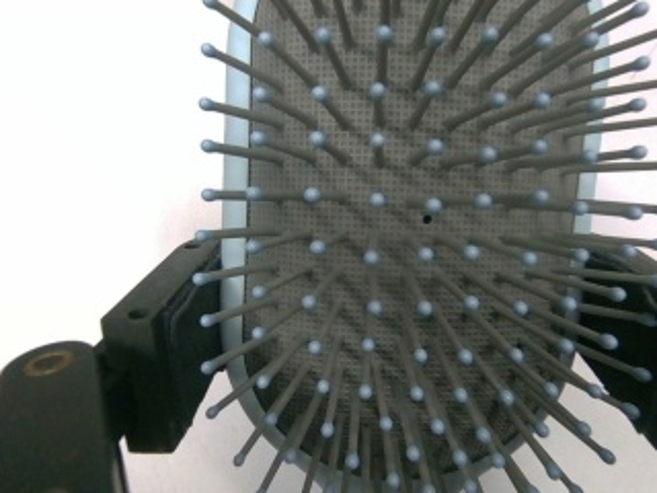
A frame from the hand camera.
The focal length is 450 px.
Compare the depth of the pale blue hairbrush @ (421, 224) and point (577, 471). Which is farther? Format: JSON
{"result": "point (577, 471)"}
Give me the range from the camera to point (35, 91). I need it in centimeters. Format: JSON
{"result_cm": 20.0}
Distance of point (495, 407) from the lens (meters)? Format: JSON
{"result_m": 0.087}
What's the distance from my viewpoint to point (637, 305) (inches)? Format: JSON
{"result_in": 3.0}
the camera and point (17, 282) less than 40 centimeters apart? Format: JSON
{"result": true}
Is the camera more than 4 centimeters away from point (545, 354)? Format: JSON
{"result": true}
